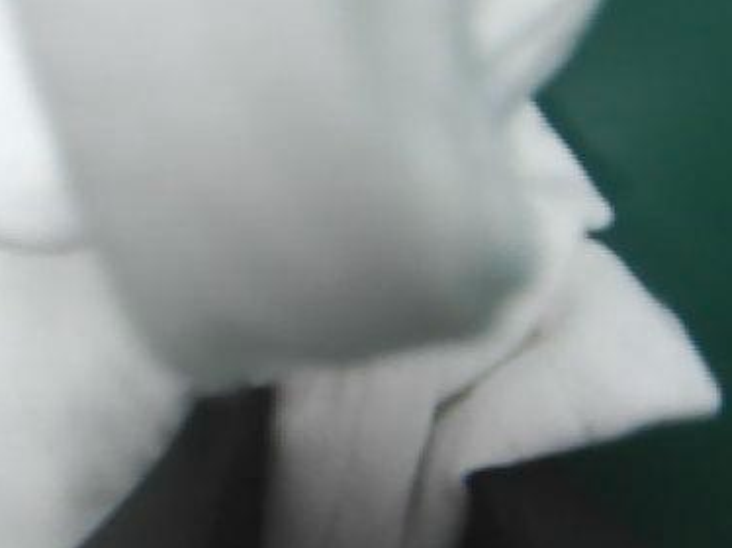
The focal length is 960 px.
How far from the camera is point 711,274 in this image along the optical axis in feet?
0.352

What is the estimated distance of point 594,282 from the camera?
110 millimetres

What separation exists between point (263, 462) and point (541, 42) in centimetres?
5.6

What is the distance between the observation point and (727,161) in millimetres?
103

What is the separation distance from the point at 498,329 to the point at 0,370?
61 millimetres

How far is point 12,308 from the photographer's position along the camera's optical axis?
0.121 meters

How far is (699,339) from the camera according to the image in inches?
4.31

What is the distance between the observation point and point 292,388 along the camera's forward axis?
117 mm

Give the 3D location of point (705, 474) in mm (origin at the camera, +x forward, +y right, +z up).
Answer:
(115, 39, -23)

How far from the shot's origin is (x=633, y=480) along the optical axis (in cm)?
11.8

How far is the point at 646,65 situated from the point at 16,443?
0.086 meters

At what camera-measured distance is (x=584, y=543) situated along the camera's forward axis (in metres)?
0.084

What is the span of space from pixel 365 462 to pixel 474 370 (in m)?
0.016

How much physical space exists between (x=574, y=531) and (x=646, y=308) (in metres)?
0.032

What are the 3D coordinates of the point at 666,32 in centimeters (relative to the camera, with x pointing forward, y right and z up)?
(10.1, 3.1, 2.5)

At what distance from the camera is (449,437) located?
106 mm

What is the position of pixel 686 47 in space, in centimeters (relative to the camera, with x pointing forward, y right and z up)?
(10.1, 3.3, 2.4)
